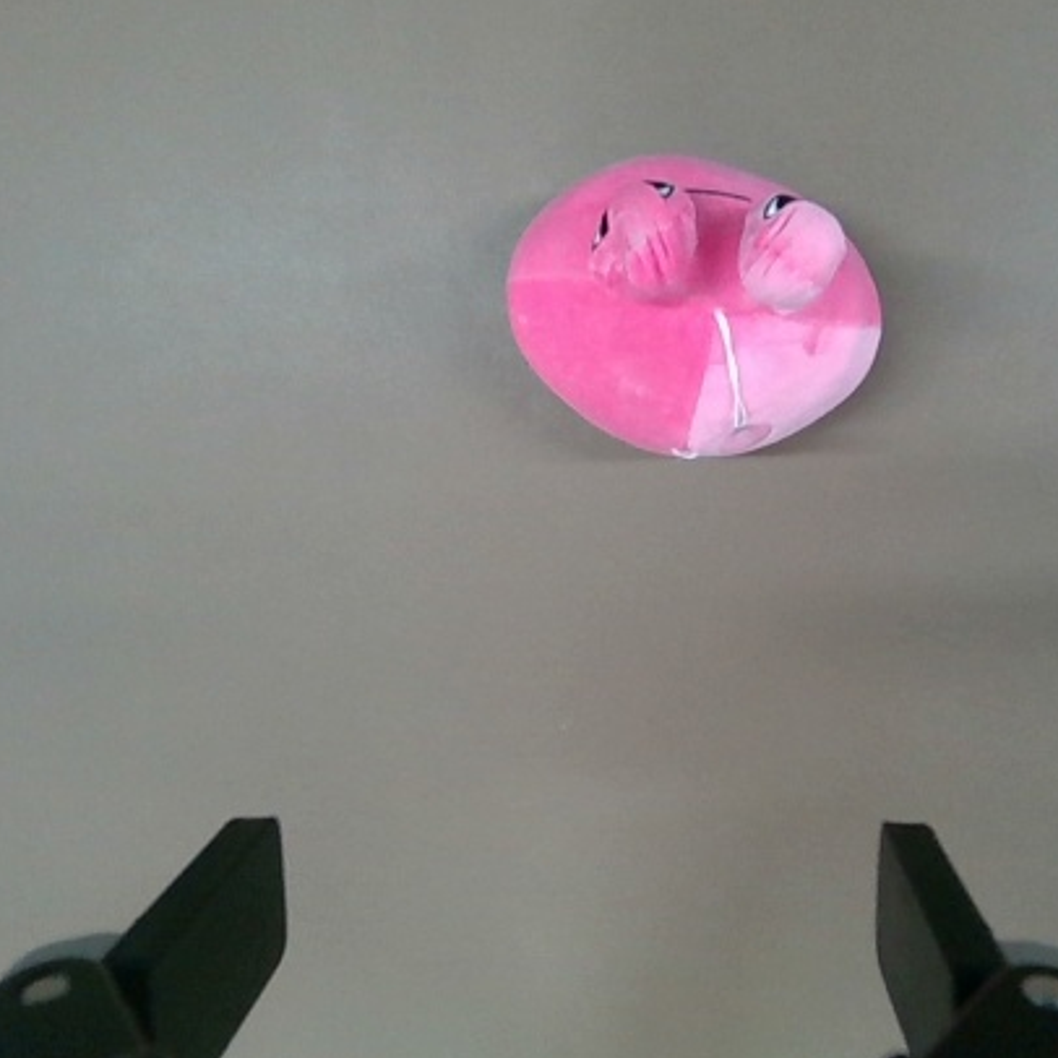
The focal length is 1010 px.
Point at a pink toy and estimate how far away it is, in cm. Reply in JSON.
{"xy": [691, 300], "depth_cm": 45.9}
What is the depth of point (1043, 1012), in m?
0.10
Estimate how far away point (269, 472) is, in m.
0.62
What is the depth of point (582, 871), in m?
0.65
